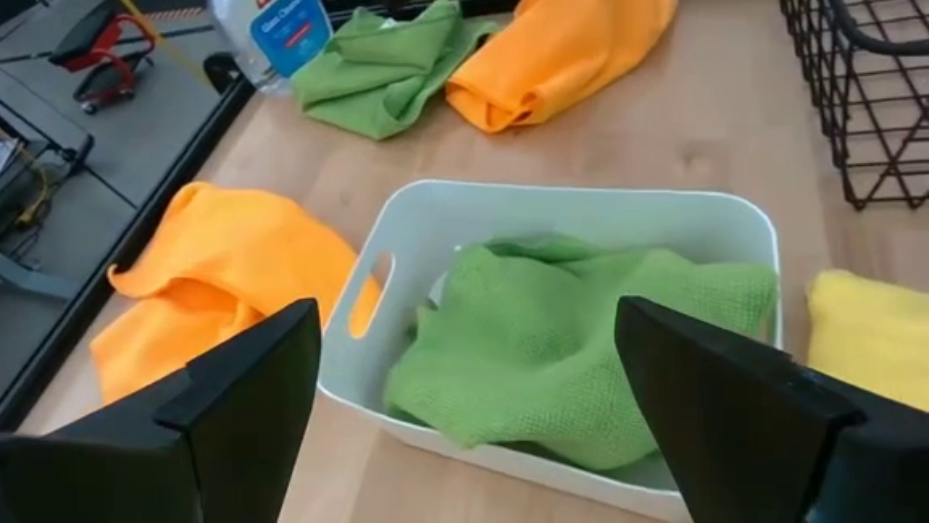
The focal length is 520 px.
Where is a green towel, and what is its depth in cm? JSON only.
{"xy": [386, 62], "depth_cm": 52.6}
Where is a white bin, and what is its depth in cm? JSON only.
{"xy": [439, 217], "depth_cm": 32.0}
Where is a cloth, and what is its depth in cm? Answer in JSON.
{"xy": [594, 15], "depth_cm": 42.5}
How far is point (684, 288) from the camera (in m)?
0.22
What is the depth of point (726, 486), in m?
0.07
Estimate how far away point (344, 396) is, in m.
0.28
